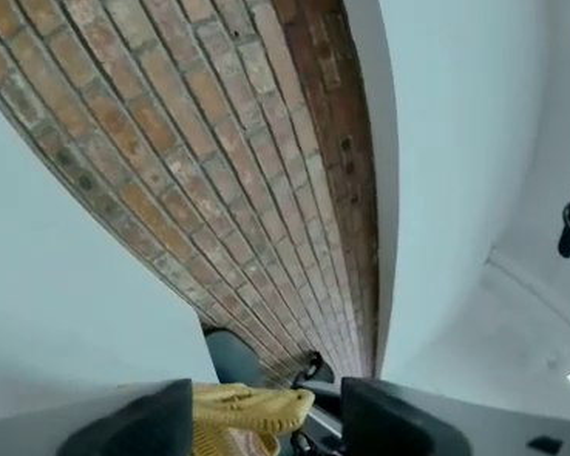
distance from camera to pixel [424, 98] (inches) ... 20.0
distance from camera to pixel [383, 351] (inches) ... 58.3
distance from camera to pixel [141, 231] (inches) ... 18.0
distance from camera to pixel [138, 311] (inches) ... 14.4
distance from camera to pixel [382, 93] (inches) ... 19.4
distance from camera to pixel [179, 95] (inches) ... 15.5
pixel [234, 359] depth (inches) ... 27.1
